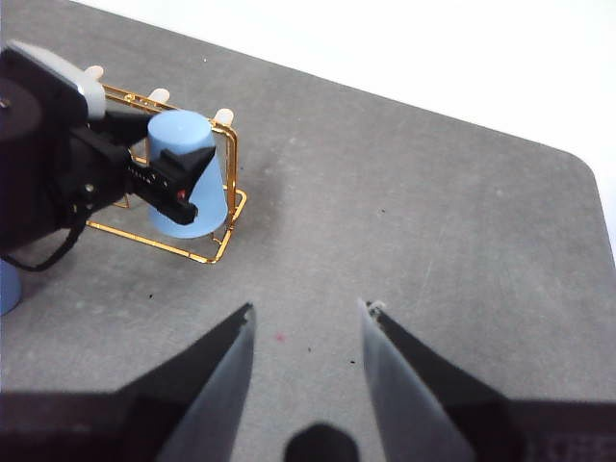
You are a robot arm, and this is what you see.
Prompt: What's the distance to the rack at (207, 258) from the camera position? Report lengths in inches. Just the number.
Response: 21.4

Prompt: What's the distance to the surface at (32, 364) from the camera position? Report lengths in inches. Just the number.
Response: 17.1

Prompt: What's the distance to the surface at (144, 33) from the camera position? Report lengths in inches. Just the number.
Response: 30.9

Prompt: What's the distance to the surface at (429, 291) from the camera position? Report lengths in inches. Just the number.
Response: 23.0

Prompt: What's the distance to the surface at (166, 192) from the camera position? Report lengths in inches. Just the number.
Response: 13.1

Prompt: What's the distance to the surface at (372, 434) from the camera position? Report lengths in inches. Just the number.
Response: 18.2

